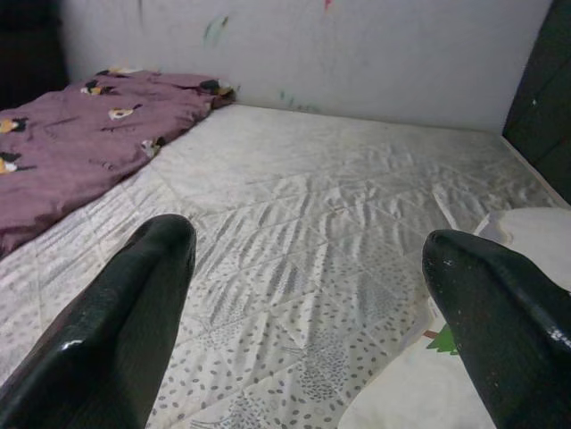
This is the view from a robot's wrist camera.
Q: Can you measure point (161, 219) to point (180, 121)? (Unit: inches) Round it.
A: It comes to 45 inches.
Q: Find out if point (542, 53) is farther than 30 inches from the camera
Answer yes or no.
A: yes
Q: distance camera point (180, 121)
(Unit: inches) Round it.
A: Roughly 46 inches from the viewpoint.
